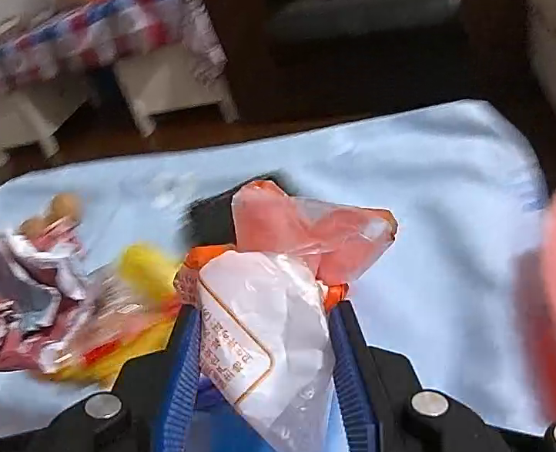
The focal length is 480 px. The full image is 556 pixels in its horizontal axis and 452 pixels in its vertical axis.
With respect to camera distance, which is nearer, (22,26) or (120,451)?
(120,451)

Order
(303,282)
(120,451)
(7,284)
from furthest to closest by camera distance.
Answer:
(7,284)
(303,282)
(120,451)

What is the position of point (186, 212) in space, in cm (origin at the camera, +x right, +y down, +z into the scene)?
(-6.7, -1.0, 34.6)

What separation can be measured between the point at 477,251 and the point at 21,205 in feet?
1.432

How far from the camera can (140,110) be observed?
168.4 cm

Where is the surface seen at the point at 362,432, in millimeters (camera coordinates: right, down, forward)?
(15, 37, 79)

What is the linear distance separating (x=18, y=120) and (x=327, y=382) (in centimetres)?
210.9

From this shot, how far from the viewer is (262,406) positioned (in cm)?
11.0

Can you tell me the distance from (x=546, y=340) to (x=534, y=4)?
44.92 inches

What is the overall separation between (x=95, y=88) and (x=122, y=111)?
0.814ft

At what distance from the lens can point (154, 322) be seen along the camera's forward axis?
266 millimetres

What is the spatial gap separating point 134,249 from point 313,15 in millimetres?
1111

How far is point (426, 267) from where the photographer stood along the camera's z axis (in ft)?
0.895

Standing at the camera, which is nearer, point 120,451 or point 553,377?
point 120,451

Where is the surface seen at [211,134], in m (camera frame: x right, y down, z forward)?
(-0.227, -0.312, 1.586)

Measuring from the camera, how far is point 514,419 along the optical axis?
179 mm

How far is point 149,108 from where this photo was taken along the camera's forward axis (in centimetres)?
167.4

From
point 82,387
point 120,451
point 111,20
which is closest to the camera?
point 120,451

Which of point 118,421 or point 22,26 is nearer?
point 118,421

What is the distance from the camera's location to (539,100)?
3.899 feet

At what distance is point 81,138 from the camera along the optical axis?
193.4cm

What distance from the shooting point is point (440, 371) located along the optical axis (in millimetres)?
219

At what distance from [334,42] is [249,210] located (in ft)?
4.065
